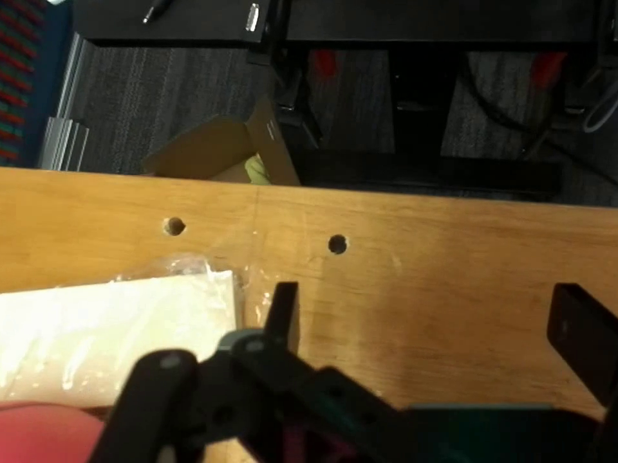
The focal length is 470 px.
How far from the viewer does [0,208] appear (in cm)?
25.4

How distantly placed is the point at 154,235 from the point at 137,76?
1.19m

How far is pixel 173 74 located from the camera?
1.26 m

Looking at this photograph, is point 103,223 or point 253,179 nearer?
point 103,223

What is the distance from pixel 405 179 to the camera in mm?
1052

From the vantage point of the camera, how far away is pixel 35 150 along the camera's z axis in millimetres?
1190

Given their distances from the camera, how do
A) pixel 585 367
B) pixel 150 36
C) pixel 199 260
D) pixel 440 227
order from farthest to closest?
pixel 150 36, pixel 199 260, pixel 440 227, pixel 585 367

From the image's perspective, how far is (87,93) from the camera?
1.31 m

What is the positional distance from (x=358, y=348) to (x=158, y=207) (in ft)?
0.39

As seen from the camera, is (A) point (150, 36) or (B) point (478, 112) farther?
(B) point (478, 112)

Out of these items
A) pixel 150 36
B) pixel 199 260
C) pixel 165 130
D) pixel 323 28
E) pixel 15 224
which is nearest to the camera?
pixel 199 260

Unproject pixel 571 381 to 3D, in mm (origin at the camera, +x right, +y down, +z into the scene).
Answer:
(107, 61, 186)

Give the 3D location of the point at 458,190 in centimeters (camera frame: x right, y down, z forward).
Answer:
(33.8, -9.4, 104.6)

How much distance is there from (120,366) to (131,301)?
0.03m

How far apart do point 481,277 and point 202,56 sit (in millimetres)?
1210

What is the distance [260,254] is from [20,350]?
0.11 meters

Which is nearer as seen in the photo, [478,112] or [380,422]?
[380,422]

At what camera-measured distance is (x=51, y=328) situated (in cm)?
21.2

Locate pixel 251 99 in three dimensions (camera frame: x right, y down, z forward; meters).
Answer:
(-0.144, -0.334, 1.206)

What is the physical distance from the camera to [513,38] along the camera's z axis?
32.4cm

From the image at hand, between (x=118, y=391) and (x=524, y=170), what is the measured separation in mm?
983

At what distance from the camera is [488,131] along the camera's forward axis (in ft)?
3.53

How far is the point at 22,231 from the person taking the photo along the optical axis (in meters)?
0.25
